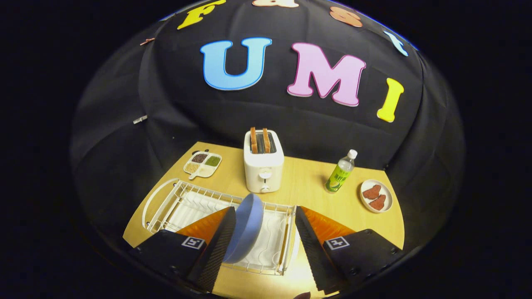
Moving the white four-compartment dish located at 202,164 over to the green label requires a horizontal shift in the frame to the right.
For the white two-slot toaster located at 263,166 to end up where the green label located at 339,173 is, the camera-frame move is 258 millimeters to the right, 37 millimeters down and 35 millimeters forward.
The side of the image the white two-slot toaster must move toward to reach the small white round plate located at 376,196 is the right.
